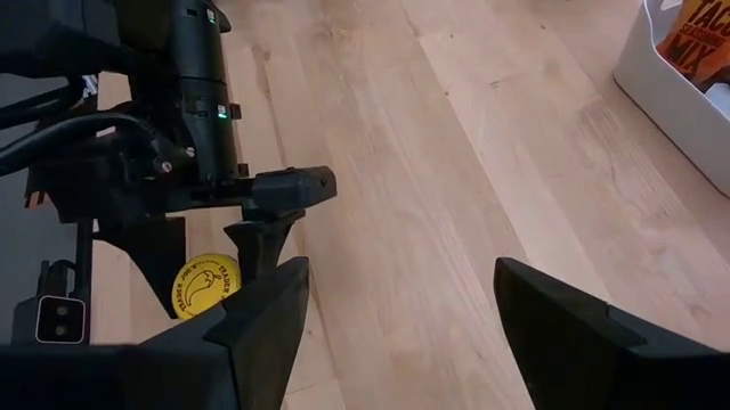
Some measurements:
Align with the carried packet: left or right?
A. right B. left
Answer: A
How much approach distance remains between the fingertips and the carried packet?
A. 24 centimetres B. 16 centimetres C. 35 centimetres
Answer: A
